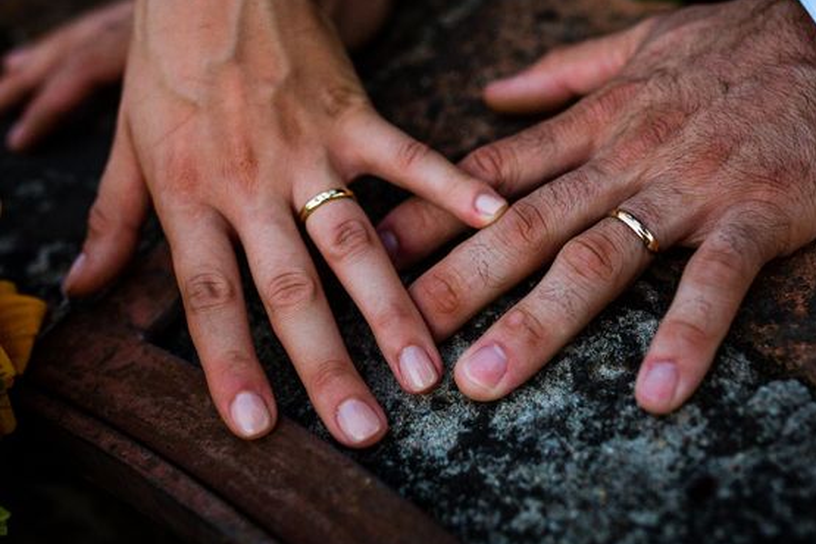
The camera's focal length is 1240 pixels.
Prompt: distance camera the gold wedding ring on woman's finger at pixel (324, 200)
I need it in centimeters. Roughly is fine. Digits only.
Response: 42

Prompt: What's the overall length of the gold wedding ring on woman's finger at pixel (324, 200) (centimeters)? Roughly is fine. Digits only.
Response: 2

